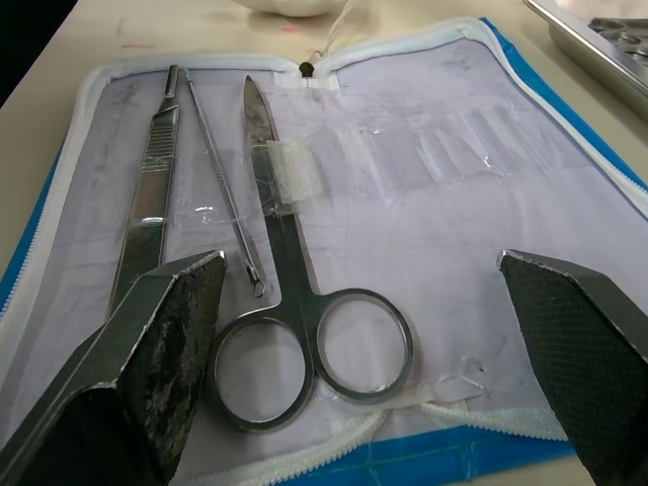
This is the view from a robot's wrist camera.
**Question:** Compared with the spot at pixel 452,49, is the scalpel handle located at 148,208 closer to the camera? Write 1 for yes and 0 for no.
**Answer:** 1

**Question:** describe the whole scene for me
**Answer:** An open zippered case with a blue edge and a pale lining lies on a light tabletop, with a few metal tools lying in it, including scissors. Two dark gripper jaws reach in from the lower left and right. Part of a metal tray shows in the upper right corner.

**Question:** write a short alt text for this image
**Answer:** Open zip case of metal dissection-style tools seen between two dark gripper jaws.

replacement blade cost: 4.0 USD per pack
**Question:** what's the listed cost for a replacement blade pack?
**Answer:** The listed cost is 4.0 USD per pack.

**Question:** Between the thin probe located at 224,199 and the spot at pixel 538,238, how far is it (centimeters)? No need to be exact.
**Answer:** 9

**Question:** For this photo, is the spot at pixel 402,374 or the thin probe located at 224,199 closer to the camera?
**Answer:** spot at pixel 402,374

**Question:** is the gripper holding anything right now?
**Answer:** No, the jaws are open and empty.

